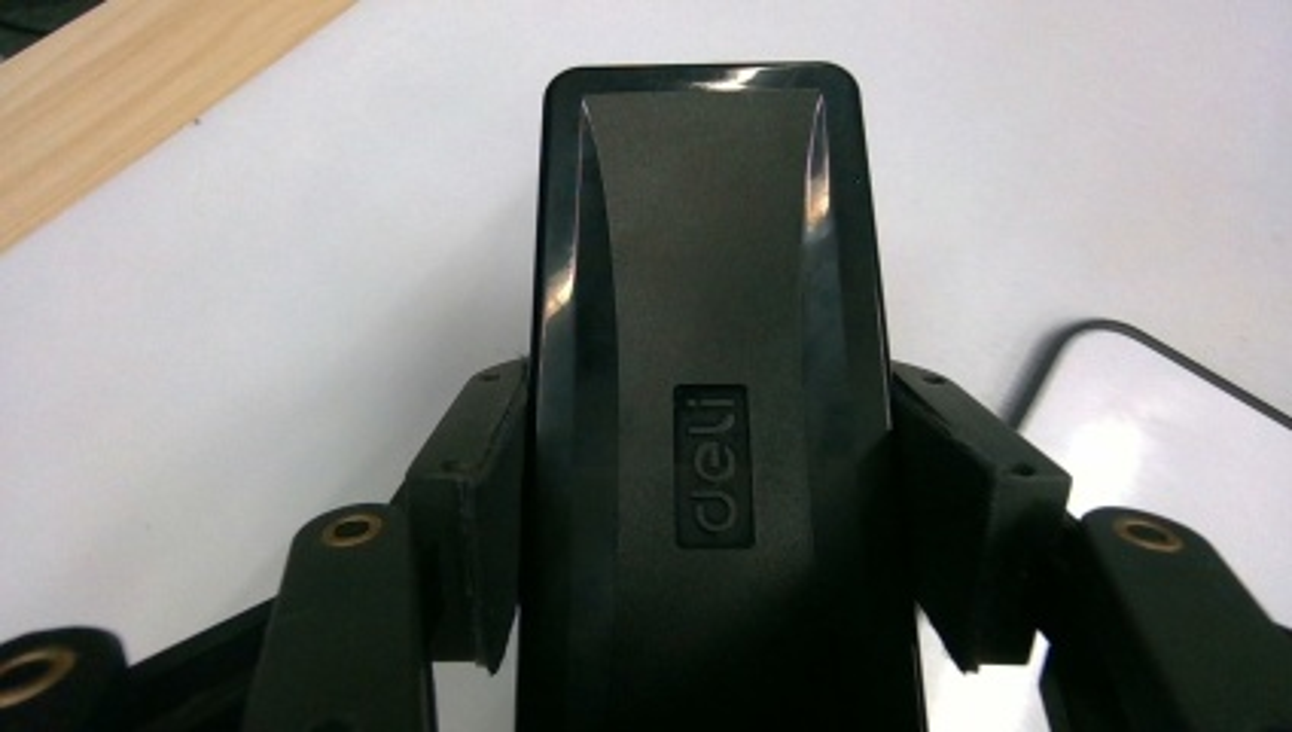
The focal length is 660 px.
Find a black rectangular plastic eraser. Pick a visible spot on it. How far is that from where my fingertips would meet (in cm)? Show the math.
Where the fingertips would meet: pixel (702, 410), depth ≈ 11.4 cm
Black rectangular plastic eraser: pixel (714, 596), depth ≈ 7.5 cm
Ahead = object depth - fingertip depth = 7.5 - 11.4 = -3.9 cm
Right of the fingertips ≈ -0.2 cm
Down from the fingertips ≈ 1.9 cm
Distance = sqrt(ahead^2 + right^2 + down^2) = sqrt((-3.9)^2 + (-0.2)^2 + 1.9^2) = 4.3 cm
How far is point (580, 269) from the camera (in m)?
0.086
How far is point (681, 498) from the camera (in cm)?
7.8
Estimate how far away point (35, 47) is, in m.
0.220
